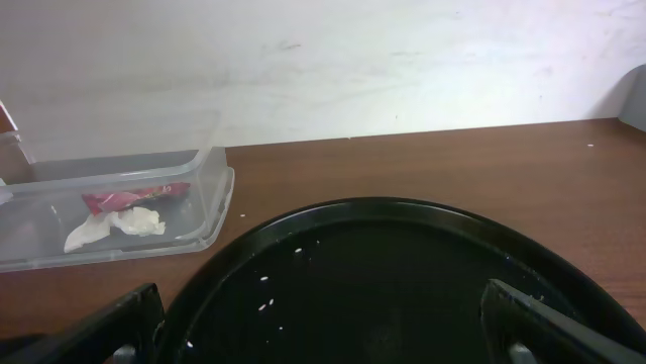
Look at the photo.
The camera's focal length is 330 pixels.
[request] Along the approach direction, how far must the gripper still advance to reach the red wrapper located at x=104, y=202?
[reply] roughly 25.6 cm
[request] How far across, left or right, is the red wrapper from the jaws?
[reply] 25.4 cm to the left
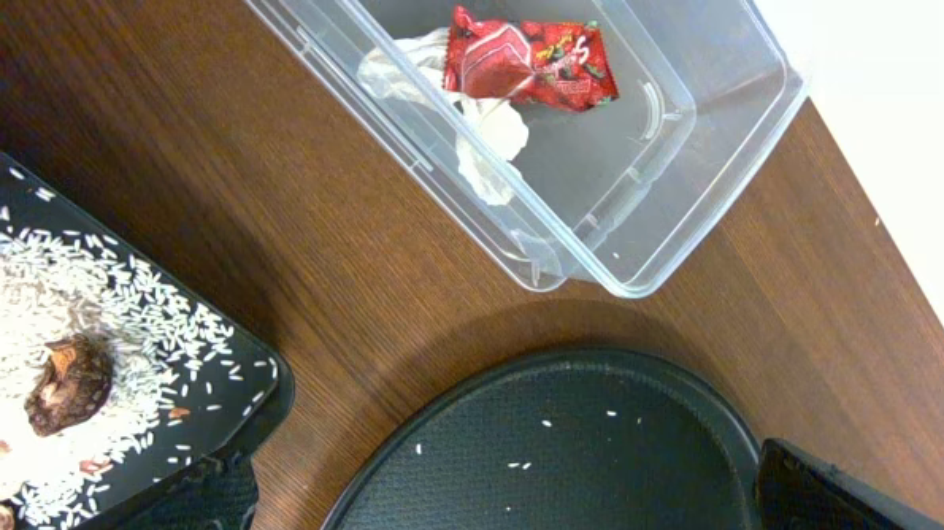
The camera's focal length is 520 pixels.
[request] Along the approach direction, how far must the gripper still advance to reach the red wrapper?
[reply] roughly 26.3 cm
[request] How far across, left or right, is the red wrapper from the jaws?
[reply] 1.4 cm to the right
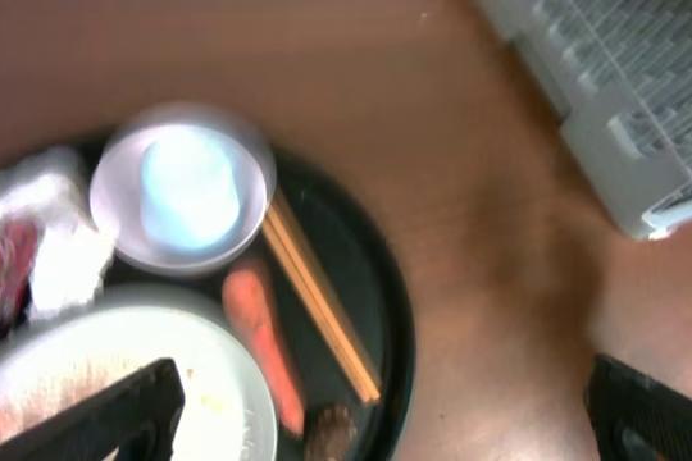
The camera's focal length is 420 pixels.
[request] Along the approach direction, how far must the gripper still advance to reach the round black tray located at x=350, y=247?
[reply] roughly 27.3 cm
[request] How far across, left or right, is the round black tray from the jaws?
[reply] 3.5 cm to the left
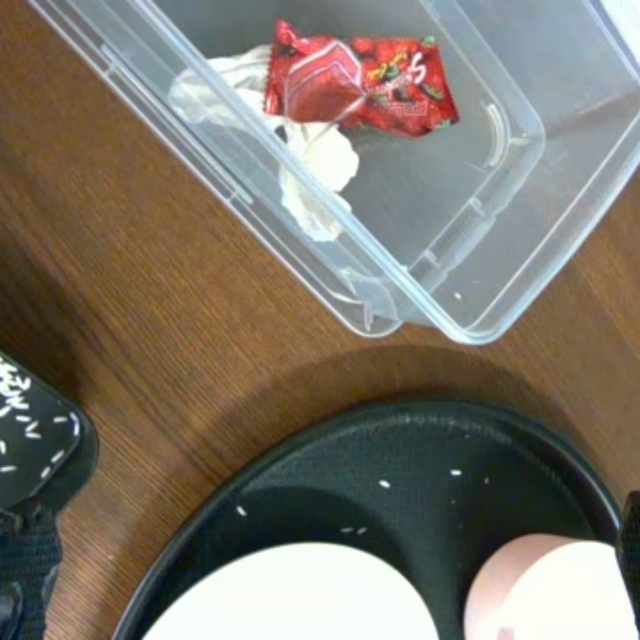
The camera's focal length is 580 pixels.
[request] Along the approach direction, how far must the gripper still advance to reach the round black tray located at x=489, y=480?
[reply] roughly 21.9 cm
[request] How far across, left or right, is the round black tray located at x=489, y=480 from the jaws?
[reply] 9.4 cm to the right
